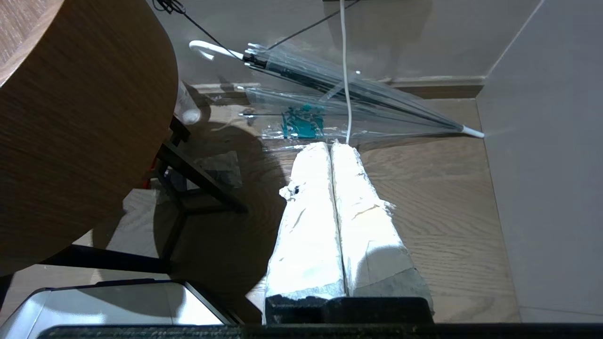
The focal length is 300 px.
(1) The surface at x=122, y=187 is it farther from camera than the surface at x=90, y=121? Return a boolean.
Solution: True
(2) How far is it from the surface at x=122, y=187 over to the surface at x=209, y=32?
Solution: ~0.450 meters.
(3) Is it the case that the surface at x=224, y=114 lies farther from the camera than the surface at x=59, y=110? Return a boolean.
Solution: True
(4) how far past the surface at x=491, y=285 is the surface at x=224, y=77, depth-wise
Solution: ~0.110 meters.
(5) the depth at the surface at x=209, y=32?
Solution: ~0.633 meters.
